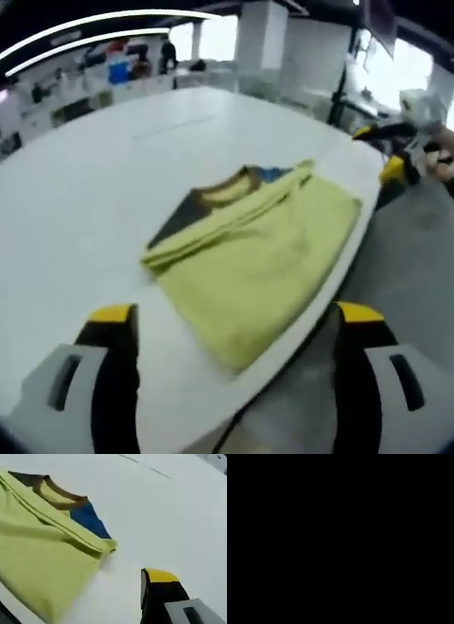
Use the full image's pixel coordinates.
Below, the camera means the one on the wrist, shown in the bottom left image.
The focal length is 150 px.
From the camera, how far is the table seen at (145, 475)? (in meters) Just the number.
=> 0.465
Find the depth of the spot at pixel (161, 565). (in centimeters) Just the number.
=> 28.2
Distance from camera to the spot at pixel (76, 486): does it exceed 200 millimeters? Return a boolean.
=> true
